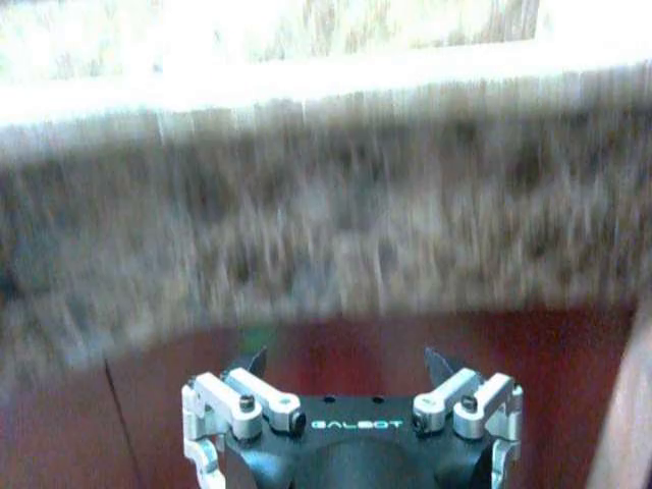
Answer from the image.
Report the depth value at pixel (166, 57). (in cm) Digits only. 51.6
